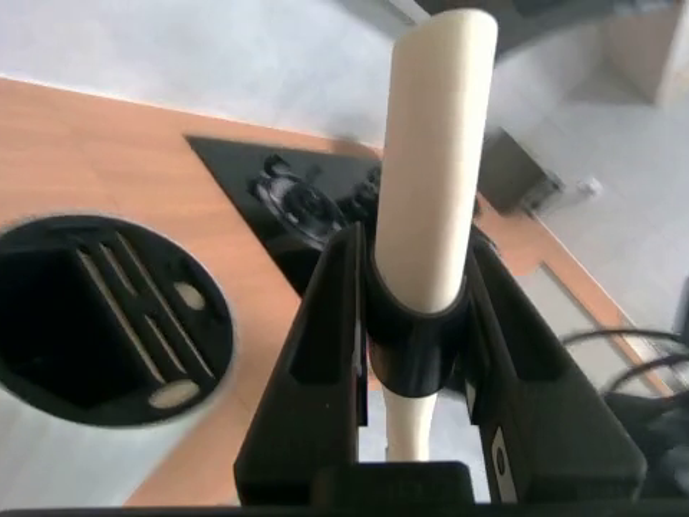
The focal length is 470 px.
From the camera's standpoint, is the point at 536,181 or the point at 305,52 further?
the point at 536,181

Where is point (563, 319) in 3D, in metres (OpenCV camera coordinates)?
(0.792, 0.221, 1.645)

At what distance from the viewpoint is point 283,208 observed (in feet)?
2.791

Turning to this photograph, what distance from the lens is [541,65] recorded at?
1.565 m

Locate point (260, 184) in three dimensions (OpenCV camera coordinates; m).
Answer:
(-0.150, -0.133, 0.859)

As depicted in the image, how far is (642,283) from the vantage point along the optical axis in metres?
1.827

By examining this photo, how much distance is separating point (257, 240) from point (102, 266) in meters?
0.487

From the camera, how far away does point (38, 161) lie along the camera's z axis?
1.878ft

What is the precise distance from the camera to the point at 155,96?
2.741 ft

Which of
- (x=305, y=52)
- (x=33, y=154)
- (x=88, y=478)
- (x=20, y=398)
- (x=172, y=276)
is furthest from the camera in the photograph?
(x=305, y=52)

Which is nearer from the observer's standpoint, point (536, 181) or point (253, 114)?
point (253, 114)

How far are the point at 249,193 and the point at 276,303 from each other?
9.46 inches

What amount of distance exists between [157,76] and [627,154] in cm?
179.7

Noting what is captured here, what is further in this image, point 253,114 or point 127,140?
point 253,114

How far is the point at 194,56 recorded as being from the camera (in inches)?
32.72

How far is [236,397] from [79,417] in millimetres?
308

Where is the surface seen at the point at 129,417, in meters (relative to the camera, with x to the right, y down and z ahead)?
(-0.099, 0.073, 0.221)

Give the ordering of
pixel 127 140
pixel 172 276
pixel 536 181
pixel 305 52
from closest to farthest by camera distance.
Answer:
pixel 172 276 < pixel 127 140 < pixel 305 52 < pixel 536 181

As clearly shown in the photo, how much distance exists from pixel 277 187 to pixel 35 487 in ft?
2.259

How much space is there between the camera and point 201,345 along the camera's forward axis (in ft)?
0.893

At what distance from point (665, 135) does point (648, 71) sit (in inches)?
13.63

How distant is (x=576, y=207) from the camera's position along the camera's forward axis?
6.404ft

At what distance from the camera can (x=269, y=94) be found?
976mm
